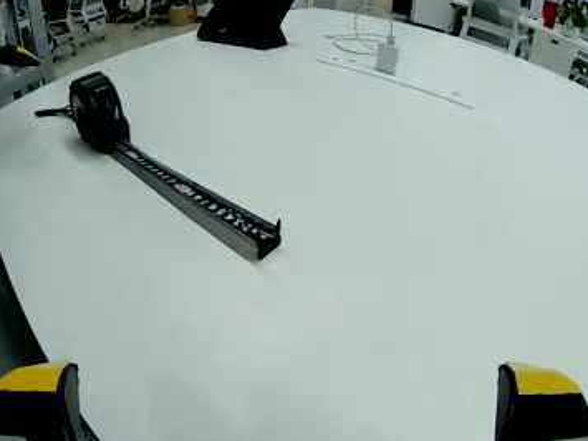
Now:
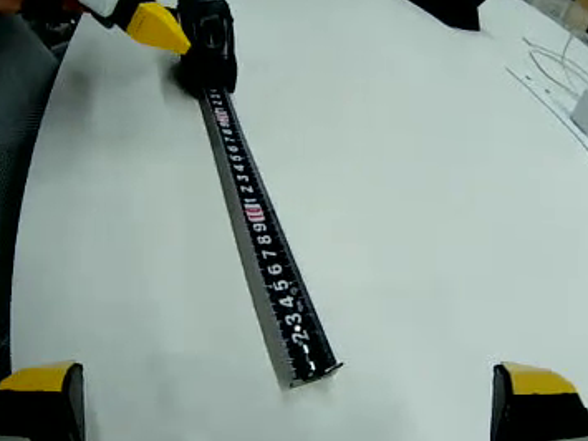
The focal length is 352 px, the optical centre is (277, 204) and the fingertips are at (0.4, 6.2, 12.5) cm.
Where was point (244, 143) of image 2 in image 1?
[157, 164]
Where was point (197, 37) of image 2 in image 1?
[96, 104]
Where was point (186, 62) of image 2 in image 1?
[87, 128]
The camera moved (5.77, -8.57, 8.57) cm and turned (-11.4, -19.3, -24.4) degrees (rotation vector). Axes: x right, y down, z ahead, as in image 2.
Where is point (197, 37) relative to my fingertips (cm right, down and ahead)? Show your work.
In image 1: (96, 104)
Lens distortion: too large to triangulate
Depth ≈ 26.2 cm
Right of the camera ≈ -6.5 cm
Down from the camera ≈ -13.8 cm
Offset = (right, down, depth) − fingertips = (-6.5, -13.8, 26.2) − (0.4, 6.2, 12.5) = (-6.9, -20.0, 13.7) cm
Between the fingers? no
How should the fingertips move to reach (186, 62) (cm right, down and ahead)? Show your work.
In image 1: (87, 128)
Lens distortion: too large to triangulate
Depth ≈ 28.1 cm
Right of the camera ≈ -7.9 cm
Down from the camera ≈ -12.4 cm
Offset = (right, down, depth) − fingertips = (-7.9, -12.4, 28.1) − (0.4, 6.2, 12.5) = (-8.3, -18.6, 15.6) cm
Between the fingers? no
